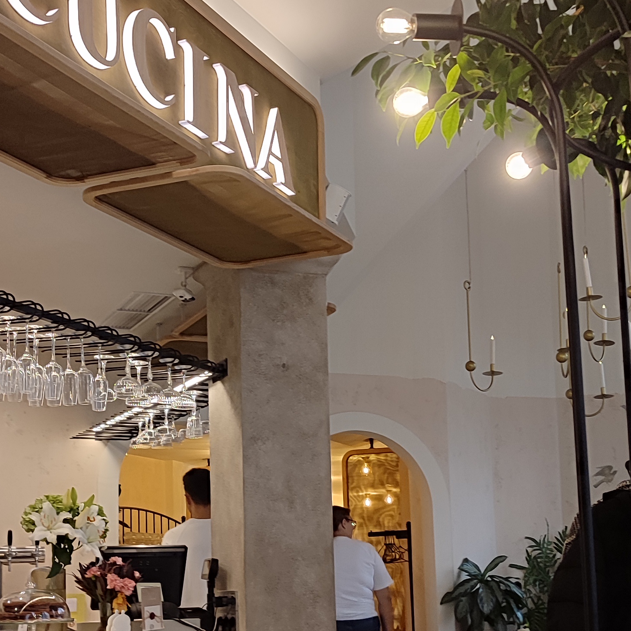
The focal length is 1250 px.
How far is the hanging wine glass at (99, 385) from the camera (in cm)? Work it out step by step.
Edge pixels: (95, 356), (104, 410)
Actual size ~ 20.8 cm
Size in the image = sqrt((104 - 95)**2 + (410 - 356)**2) = 55 px
Distance from the camera = focal length * actual size / size in the image = 1250 * 20.8 / 55 = 472.7 cm
